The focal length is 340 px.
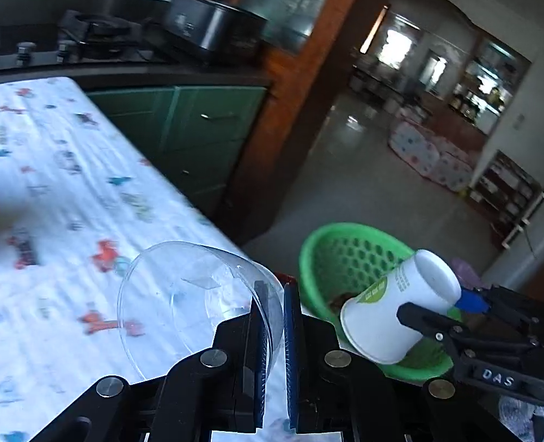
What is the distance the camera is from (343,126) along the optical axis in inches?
152.42

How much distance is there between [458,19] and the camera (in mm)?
3779

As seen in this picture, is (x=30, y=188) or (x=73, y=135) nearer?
(x=30, y=188)

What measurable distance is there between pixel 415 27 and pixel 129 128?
5203 millimetres

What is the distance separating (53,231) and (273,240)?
4.689ft

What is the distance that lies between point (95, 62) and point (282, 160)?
0.797 metres

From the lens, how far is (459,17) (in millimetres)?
3750

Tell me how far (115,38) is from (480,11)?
4600mm

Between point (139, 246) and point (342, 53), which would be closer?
point (139, 246)

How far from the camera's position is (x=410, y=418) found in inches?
2.52

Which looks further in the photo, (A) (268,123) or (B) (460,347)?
(A) (268,123)

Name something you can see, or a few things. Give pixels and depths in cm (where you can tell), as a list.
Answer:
- paper cup (399, 302): 22.2 cm
- clear plastic cup (187, 297)
- green basket (329, 248): 50.7 cm

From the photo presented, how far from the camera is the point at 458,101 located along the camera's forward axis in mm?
4176

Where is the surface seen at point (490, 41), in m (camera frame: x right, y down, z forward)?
(3.141, -2.532, 3.541)

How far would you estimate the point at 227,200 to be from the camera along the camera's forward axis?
1.410 m

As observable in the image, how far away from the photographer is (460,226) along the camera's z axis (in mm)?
2981

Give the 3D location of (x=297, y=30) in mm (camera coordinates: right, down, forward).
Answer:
(88, -679, 1064)

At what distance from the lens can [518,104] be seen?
10.417 ft
